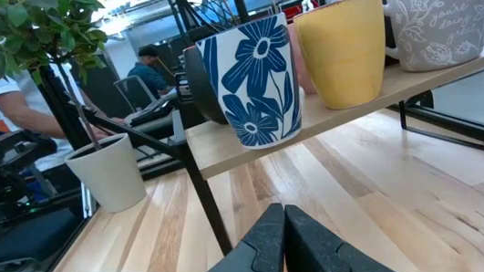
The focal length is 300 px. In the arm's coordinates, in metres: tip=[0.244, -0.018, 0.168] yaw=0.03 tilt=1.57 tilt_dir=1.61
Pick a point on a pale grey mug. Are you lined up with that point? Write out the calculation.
Pale grey mug: pixel (435, 33)
Going straight down, the gripper lands: below the picture
Error right in the picture ≈ 0.206 m
Error up in the picture ≈ 0.273 m
Picture right, in the arm's axes = (cos(yaw), sin(yaw)) = (cos(0.03), sin(0.03)) = (1.000, 0.030)
Picture up, in the arm's axes = (-sin(yaw), cos(yaw)) = (-0.030, 1.000)
Move = error right × picture right + error up × picture up = 0.206 × (1.000, 0.030) + 0.273 × (-0.030, 1.000) = (0.198, 0.279) m
Target = tip + move = (0.244, -0.018) + (0.198, 0.279) = (0.442, 0.261) m
Length of the move = √(0.198² + 0.279²) = 0.342 m
Lined up (within 0.02 m)? 0.342 ≥ 0.02, so no
